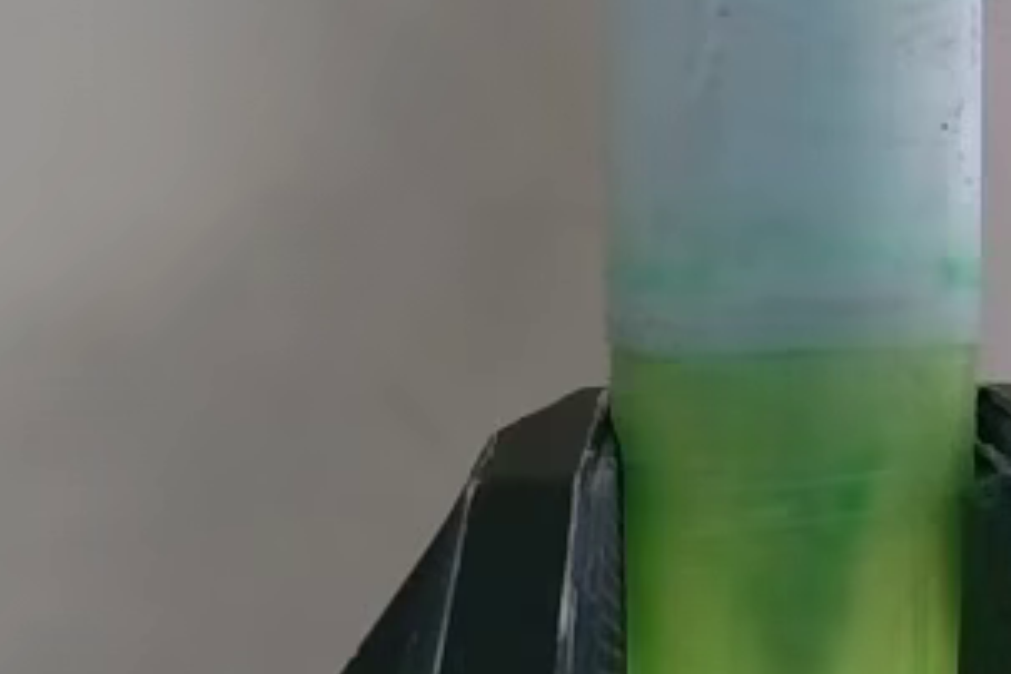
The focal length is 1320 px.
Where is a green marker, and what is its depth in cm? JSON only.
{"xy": [789, 178], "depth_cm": 8.2}
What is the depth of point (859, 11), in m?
0.082
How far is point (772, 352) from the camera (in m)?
0.083
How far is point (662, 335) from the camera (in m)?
0.085
